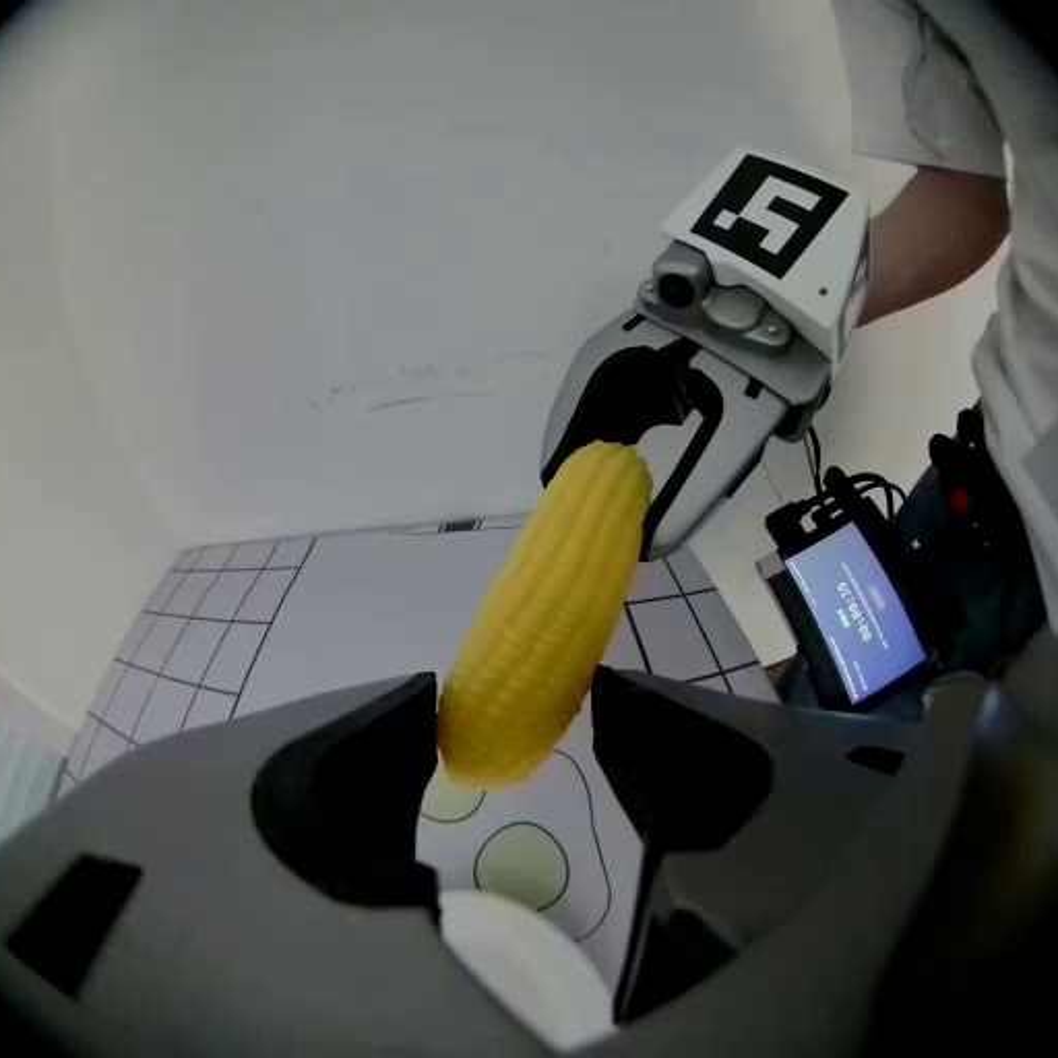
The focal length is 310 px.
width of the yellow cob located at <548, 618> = 0.042 m.
